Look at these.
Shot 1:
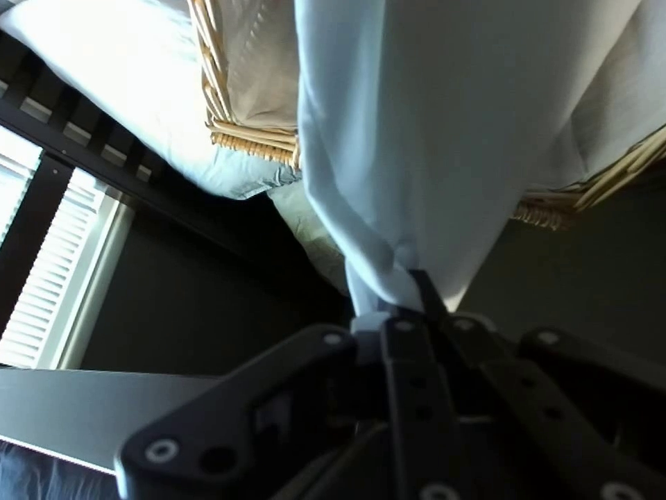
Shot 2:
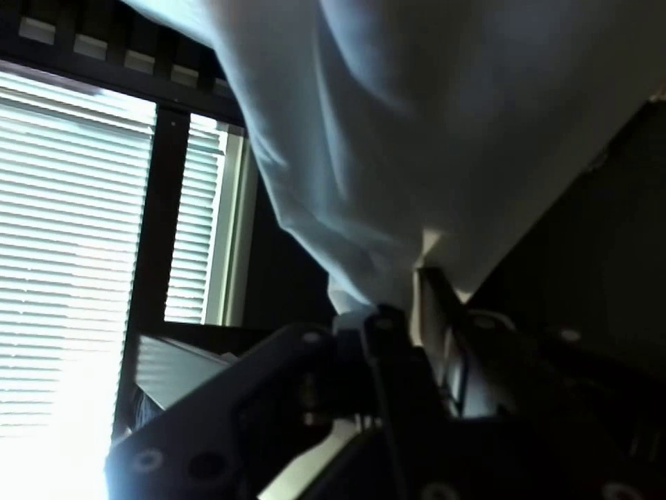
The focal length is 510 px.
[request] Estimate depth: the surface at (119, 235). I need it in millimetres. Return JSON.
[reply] {"answer_mm": 1187}
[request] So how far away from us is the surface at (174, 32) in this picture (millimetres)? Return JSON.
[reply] {"answer_mm": 1247}
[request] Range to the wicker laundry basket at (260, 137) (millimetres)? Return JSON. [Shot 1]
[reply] {"answer_mm": 469}
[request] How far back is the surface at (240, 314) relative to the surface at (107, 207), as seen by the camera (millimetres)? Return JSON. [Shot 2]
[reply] {"answer_mm": 200}
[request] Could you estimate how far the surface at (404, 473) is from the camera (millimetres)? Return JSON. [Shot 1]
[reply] {"answer_mm": 73}
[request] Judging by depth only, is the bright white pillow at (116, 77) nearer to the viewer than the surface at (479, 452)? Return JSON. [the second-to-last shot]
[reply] {"answer": false}
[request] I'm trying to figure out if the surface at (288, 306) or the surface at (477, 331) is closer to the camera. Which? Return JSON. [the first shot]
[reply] {"answer": "surface at (477, 331)"}
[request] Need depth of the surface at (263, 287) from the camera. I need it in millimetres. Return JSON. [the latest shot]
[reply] {"answer_mm": 1425}
